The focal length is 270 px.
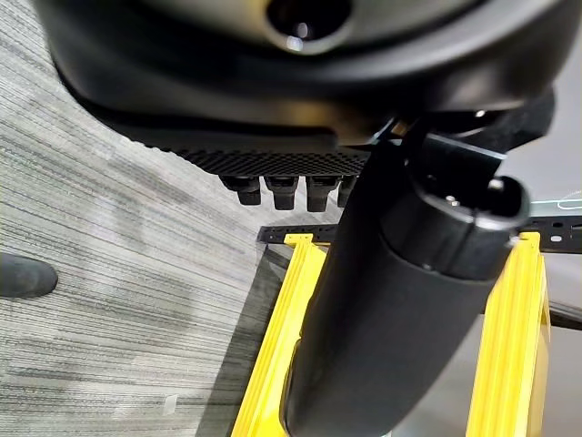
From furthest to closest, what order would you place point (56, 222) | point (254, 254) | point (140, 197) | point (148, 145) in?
point (254, 254)
point (140, 197)
point (56, 222)
point (148, 145)

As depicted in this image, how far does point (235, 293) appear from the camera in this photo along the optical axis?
0.696 metres

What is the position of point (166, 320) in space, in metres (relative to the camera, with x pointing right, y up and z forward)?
(-0.287, -0.186, 0.589)

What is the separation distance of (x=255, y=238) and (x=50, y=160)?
0.426 metres

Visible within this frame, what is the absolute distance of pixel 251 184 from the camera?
164 millimetres

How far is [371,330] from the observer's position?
0.061 m

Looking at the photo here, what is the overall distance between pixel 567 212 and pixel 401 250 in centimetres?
44.0

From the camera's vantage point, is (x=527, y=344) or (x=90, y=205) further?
(x=90, y=205)

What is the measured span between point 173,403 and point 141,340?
0.171m

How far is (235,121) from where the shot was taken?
0.055 metres

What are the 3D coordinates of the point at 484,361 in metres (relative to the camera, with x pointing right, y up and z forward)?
(0.227, -0.159, 0.342)

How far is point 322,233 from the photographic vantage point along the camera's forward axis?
0.590 meters

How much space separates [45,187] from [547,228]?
2.448 ft

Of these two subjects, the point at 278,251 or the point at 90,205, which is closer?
the point at 90,205

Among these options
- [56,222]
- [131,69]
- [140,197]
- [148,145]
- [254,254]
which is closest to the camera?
[131,69]

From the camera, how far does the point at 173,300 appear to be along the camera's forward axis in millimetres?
594

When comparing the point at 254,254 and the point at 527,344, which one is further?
the point at 254,254

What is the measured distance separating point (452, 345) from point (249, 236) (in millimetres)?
675

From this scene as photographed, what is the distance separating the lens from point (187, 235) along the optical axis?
1.991 feet

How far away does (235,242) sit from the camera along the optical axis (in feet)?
2.257

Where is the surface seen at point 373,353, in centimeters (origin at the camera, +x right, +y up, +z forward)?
(1.7, -2.8, 6.4)

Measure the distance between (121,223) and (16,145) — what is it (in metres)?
0.188

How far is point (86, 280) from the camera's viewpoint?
0.493m
